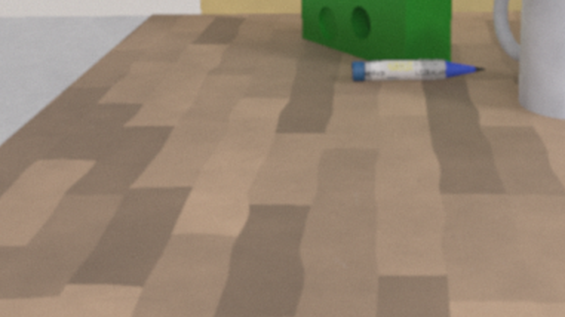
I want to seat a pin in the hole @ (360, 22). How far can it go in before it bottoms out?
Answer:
approx. 1.4 centimeters
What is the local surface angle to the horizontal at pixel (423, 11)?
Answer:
approx. 90°
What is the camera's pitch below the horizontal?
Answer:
approx. 21°
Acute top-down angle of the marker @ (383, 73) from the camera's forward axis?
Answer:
approx. 86°
